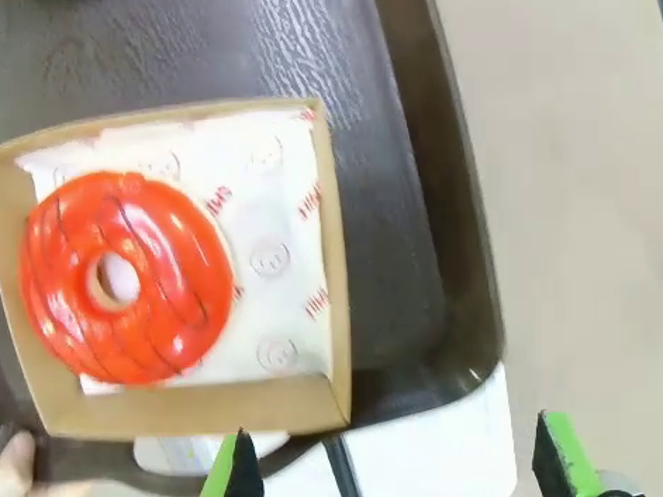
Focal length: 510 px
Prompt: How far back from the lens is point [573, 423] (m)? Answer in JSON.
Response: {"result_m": 0.482}

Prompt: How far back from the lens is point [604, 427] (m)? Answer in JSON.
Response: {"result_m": 0.484}

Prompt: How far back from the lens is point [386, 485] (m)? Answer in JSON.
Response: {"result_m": 0.477}

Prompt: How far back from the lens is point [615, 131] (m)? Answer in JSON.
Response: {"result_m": 0.419}

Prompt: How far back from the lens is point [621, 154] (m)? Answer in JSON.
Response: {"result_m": 0.423}

